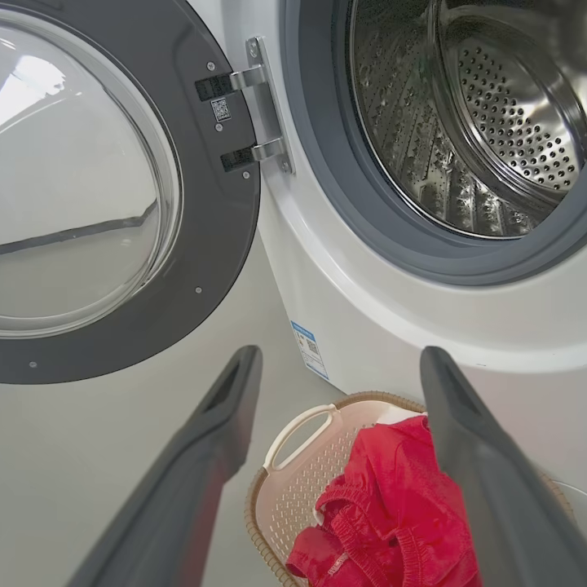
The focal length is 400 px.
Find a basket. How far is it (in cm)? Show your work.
Location: (286, 487)
Edge pixels: (260, 555), (373, 391)
Span in the image = √((373 − 260)² + (555 − 391)²) = 199 px
Physical span ≈ 20.3 cm
Depth = focal length × physical span ÷ span in the image = 400 × 20.3 ÷ 199 = 40.8 cm
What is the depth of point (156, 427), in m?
0.688
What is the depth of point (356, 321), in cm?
48.7
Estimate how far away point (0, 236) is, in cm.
34.8
